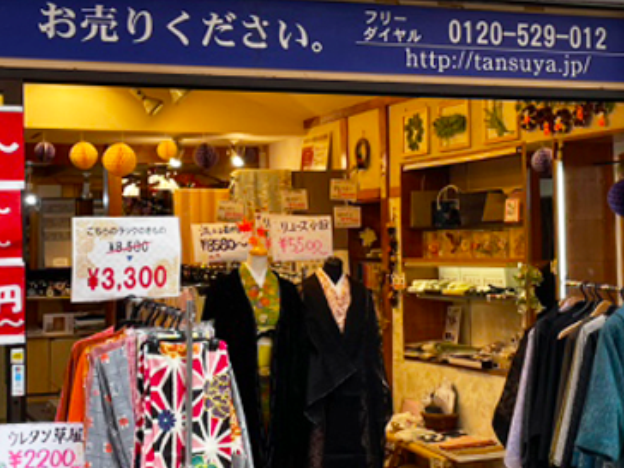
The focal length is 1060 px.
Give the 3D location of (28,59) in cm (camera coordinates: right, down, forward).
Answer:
(-106, -66, 388)

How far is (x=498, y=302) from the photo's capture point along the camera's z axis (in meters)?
7.55

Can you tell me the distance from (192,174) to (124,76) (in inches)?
176

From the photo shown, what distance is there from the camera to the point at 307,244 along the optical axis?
550 centimetres

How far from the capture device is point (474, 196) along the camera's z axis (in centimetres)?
790

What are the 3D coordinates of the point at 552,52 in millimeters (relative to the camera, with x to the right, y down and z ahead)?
(1086, -824, 4817)

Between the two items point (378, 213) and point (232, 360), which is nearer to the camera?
point (232, 360)

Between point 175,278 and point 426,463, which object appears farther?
point 426,463

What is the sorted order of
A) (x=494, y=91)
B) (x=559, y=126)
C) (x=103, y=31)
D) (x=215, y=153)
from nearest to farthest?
(x=103, y=31)
(x=494, y=91)
(x=559, y=126)
(x=215, y=153)

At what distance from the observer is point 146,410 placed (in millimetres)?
3712

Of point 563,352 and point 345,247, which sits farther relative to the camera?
point 345,247

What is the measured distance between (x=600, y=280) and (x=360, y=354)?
6.06ft

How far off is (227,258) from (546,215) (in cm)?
248

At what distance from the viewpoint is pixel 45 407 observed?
6466mm

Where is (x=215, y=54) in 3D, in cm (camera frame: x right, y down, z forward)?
(-39, -72, 419)

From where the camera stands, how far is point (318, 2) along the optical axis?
14.3 ft

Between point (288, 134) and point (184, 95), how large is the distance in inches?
55.1

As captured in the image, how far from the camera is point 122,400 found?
3.83 meters

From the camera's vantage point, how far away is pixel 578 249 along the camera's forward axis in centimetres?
663

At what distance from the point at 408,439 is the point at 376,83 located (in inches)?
131

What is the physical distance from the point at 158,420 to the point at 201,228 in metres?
1.82

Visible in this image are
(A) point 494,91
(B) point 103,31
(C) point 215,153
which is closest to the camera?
(B) point 103,31

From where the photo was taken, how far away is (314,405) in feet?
17.3
